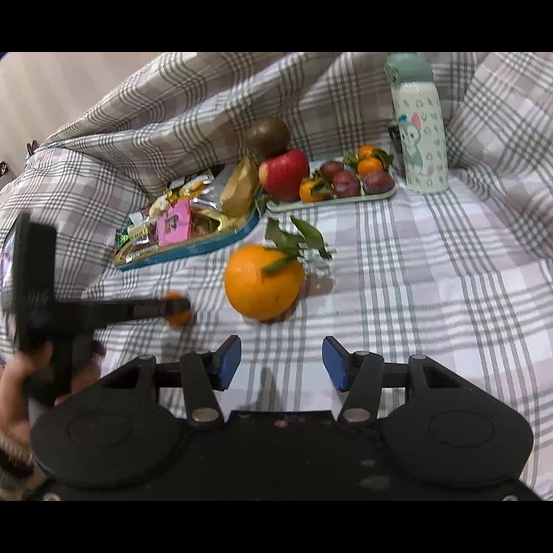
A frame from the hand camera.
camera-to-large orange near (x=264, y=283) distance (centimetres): 21.1
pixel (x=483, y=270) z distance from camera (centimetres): 19.4
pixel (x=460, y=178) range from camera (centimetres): 28.6
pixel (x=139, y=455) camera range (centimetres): 3.8
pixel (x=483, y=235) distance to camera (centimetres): 22.1
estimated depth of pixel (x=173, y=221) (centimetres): 37.5
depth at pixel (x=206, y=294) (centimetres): 30.5
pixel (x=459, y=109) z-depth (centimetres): 23.7
